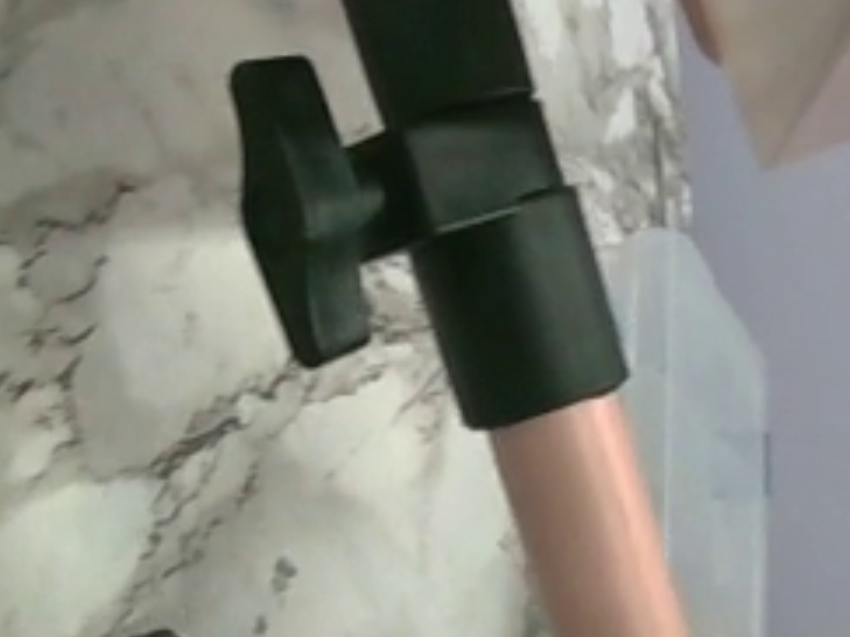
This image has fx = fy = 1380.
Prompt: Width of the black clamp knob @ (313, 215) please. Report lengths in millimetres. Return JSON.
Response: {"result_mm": 15}

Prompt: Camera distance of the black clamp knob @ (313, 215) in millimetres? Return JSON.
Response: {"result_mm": 154}

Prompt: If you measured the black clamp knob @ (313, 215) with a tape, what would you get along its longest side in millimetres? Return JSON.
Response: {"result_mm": 34}

